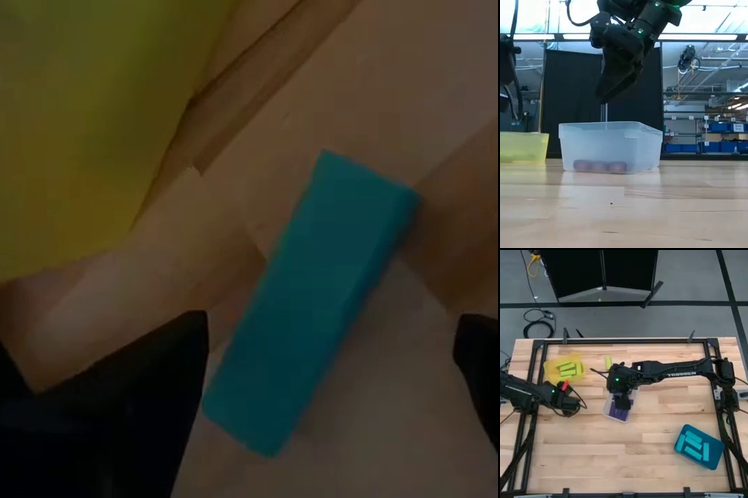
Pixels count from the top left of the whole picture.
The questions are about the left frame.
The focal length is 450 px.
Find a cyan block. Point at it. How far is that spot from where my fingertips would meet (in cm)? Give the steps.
Where the fingertips would meet: pixel (334, 331), depth ~ 11.0 cm
Cyan block: pixel (311, 318), depth ~ 10.6 cm
Ahead = object depth - fingertip depth = 10.6 - 11.0 = -0.4 cm
Right of the fingertips ~ -0.6 cm
Down from the fingertips ~ -0.4 cm
Distance = sqrt(ahead**2 + right**2 + down**2) = sqrt((-0.4)**2 + (-0.6)**2 + (-0.4)**2) = 0.8 cm
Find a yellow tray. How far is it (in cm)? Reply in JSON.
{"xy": [29, 139], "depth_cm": 8.9}
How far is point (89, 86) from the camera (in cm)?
9.5
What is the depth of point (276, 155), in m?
0.120
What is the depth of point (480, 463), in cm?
10.9
